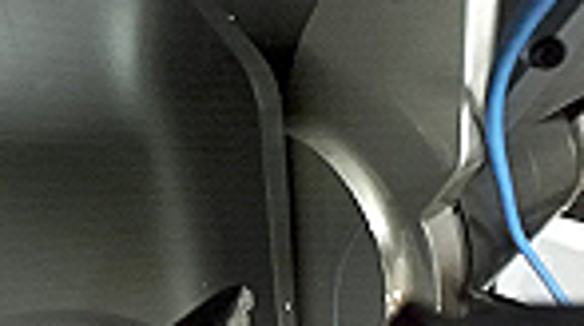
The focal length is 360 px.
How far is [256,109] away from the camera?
0.424ft

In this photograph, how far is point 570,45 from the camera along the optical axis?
90mm

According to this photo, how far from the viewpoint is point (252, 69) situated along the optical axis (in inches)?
5.04

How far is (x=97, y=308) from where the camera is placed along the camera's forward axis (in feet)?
0.467

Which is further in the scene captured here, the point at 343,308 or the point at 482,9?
the point at 343,308

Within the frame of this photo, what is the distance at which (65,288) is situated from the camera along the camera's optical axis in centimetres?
13.5

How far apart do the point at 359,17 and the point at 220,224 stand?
9.9 centimetres

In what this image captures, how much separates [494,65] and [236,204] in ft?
0.338

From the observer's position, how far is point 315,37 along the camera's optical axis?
0.127 meters

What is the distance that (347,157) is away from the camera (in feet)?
0.414

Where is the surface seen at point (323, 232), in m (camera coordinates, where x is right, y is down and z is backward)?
(0.013, 0.028, -0.141)

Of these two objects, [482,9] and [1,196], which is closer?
[482,9]

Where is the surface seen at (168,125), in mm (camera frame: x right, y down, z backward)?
(-50, -15, -145)

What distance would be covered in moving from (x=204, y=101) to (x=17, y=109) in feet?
0.206

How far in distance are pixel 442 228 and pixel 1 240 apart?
0.150m

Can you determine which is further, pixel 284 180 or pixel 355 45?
pixel 284 180

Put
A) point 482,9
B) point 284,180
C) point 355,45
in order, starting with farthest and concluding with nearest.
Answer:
point 284,180 → point 355,45 → point 482,9

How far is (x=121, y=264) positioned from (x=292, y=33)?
15.5 centimetres

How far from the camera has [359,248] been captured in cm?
12.8

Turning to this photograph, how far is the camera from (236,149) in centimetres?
13.9

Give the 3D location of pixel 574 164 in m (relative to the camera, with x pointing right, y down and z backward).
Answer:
(0.147, 0.001, -0.185)

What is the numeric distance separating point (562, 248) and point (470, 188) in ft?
2.610

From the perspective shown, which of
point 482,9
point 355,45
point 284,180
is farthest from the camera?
point 284,180
